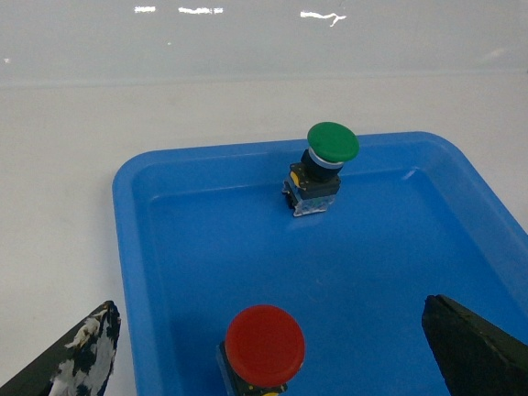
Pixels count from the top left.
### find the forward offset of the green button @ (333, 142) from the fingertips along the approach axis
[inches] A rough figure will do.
around 7 inches

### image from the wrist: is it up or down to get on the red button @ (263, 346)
down

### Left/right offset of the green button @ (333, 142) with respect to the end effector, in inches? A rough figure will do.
2 inches to the right

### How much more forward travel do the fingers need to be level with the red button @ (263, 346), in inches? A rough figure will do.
around 2 inches

